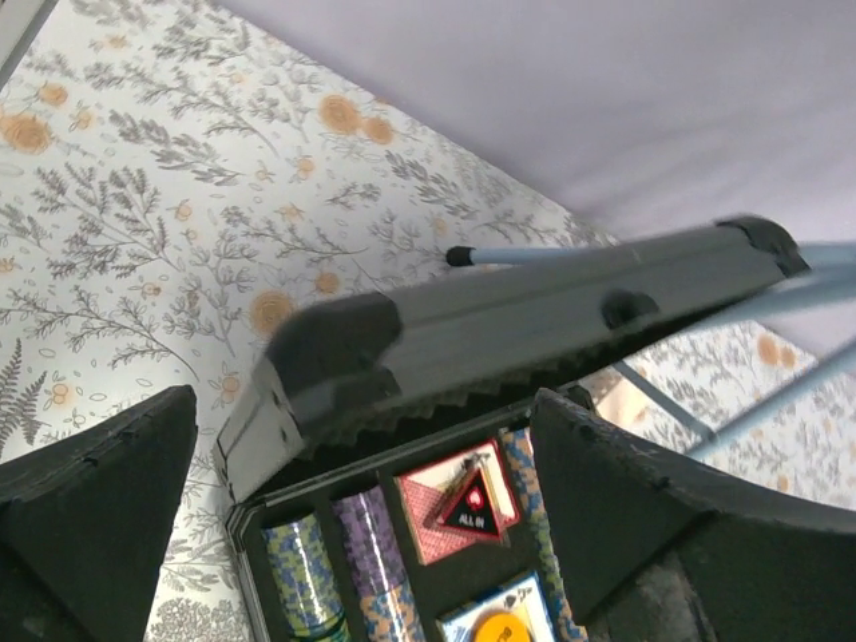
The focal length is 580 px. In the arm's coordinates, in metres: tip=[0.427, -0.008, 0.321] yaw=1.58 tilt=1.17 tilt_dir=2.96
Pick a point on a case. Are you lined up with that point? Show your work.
Case: pixel (400, 375)
Spot straight below the gripper: (288, 419)
Error right in the image: about 0.039 m
Error up in the image: about 0.017 m
Image right, in the arm's axes = (cos(yaw), sin(yaw)) = (cos(1.58), sin(1.58)) = (-0.009, 1.000)
Image up, in the arm's axes = (-sin(yaw), cos(yaw)) = (-1.000, -0.009)
Move = error right * image right + error up * image up = 0.039 * (-0.009, 1.000) + 0.017 * (-1.000, -0.009) = (-0.017, 0.039) m
Target = tip + move = (0.427, -0.008) + (-0.017, 0.039) = (0.410, 0.031) m
Length of the move = sqrt((-0.017)^2 + 0.039^2) = 0.043 m
Lined up (within 0.02 m)? 0.043 >= 0.02, so no
